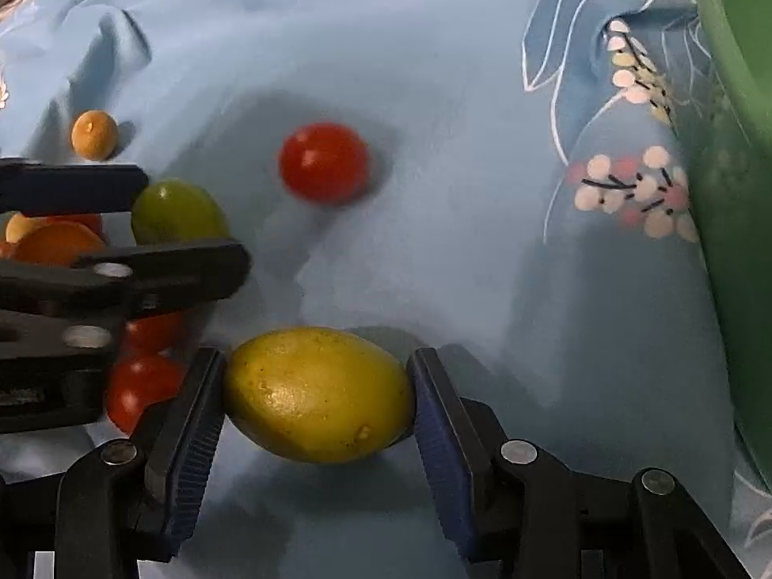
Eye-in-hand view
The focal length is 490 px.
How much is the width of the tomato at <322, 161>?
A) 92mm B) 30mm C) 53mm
B)
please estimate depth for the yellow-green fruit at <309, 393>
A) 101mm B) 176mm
A)
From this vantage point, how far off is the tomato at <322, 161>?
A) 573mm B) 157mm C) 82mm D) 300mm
B)
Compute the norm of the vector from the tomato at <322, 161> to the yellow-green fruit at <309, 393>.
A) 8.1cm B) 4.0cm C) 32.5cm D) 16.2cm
A)
